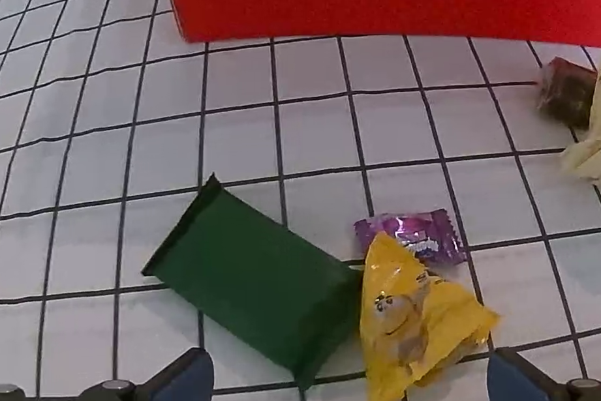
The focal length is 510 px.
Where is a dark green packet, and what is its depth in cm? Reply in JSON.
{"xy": [282, 294], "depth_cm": 19.4}
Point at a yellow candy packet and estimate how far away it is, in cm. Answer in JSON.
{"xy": [418, 319], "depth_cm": 16.6}
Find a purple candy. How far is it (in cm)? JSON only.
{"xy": [430, 236], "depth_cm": 21.4}
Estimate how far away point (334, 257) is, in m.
0.203
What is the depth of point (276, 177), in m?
0.232
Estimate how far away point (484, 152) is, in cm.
24.2
